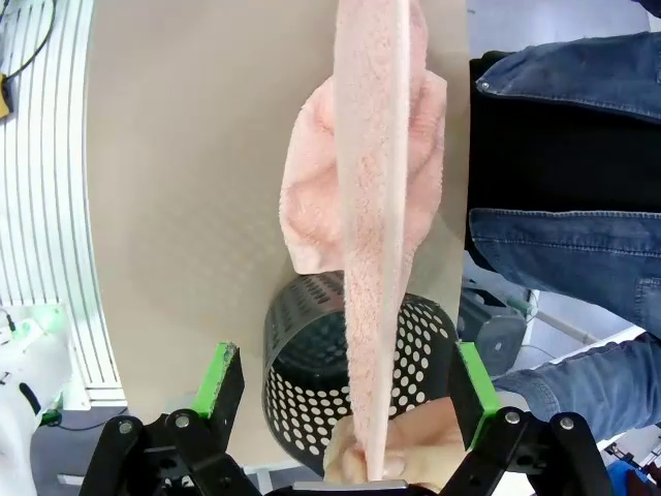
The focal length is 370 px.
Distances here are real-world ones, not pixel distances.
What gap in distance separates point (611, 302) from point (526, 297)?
169.0cm

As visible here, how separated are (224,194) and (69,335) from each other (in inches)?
17.61

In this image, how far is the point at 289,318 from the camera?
1.323 feet

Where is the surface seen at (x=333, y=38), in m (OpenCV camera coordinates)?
(0.002, -0.315, 0.482)

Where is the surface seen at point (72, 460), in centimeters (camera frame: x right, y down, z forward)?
(-145.9, 115.8, 149.7)

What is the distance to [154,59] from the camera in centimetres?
42.1

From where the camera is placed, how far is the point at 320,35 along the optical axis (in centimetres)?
47.7

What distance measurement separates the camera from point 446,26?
0.523 metres

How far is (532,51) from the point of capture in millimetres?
441

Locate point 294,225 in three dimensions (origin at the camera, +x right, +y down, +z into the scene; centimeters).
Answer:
(-5.3, -4.1, 52.8)

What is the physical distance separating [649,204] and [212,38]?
585mm

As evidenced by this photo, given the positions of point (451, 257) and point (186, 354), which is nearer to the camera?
point (186, 354)

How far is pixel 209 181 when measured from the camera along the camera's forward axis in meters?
0.485

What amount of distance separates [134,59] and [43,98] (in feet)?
0.865

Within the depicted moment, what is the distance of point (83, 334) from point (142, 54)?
0.523 meters

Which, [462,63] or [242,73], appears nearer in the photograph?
[242,73]

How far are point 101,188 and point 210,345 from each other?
0.927 feet

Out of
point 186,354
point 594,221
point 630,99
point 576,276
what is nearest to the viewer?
point 630,99

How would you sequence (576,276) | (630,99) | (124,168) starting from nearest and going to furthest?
(630,99) → (576,276) → (124,168)

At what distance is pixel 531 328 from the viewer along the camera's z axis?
1.838 m

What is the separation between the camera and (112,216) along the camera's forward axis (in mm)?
455

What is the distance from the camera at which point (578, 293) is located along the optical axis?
418 mm

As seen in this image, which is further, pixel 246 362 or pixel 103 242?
pixel 246 362
